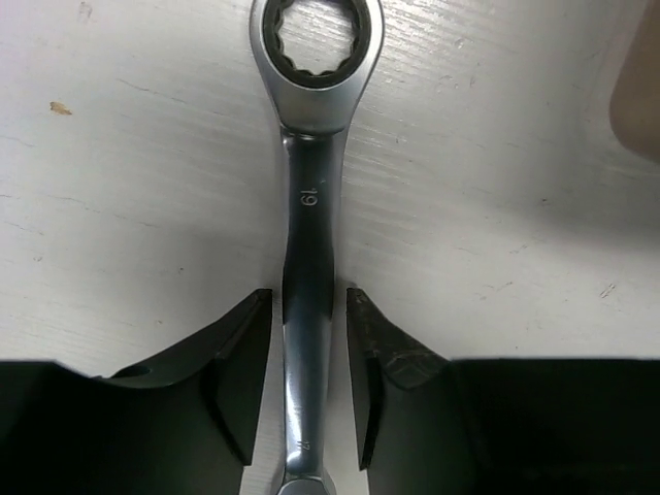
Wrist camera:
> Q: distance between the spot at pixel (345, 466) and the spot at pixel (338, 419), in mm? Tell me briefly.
About 31 mm apart.
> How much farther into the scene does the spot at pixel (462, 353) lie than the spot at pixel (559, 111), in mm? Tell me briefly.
39 mm.
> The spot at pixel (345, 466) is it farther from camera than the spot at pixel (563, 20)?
yep
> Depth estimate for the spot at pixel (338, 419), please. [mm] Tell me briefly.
The camera is 177 mm from the spot at pixel (338, 419).
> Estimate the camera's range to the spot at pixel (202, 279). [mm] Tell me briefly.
Estimated at 146 mm.
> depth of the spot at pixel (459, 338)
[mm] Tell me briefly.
159 mm or so.
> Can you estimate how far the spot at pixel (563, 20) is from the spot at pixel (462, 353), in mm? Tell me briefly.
About 118 mm, straight-line.
